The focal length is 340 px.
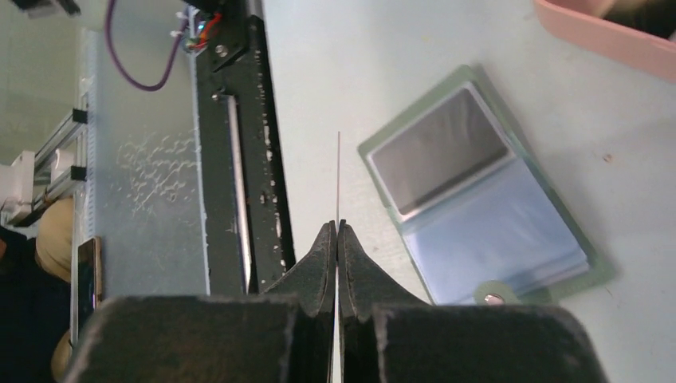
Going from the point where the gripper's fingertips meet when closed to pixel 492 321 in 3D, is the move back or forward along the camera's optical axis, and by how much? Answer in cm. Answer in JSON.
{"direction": "back", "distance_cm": 11.8}

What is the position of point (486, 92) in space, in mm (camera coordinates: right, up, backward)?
(100, 68, -236)

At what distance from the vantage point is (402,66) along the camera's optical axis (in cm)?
27.7

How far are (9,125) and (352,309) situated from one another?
1.781 meters

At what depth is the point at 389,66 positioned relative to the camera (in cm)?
28.4

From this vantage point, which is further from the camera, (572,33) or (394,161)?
(394,161)

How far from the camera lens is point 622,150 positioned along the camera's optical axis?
189 mm

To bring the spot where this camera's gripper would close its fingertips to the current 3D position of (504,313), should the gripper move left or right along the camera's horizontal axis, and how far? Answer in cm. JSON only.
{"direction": "right", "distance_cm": 1.7}

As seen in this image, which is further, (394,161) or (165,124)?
(165,124)

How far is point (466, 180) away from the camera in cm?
23.0

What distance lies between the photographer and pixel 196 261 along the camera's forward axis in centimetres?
41.2

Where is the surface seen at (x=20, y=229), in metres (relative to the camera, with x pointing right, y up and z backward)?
(-0.799, -0.094, -0.848)

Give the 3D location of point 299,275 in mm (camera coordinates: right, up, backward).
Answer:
(-11, -22, -89)

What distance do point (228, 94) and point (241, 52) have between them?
5.2cm

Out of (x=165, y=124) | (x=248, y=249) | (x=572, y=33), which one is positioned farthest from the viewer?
(x=165, y=124)

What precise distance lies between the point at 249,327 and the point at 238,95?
40.5 cm

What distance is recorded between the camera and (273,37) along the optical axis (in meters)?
0.376

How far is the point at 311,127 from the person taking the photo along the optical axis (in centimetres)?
33.0

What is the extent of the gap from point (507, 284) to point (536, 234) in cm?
3.5

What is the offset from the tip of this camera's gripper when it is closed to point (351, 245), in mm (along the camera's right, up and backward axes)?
(5, -1, 35)

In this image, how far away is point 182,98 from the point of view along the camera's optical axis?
0.473 meters

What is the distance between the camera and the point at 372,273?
3.57 inches

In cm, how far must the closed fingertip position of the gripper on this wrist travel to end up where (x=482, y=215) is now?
11.7

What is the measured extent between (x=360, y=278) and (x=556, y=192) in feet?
0.566

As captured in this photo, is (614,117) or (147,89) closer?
(614,117)

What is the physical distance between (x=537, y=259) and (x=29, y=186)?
1.042 metres

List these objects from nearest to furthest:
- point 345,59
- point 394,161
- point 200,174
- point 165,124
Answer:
point 394,161
point 345,59
point 200,174
point 165,124
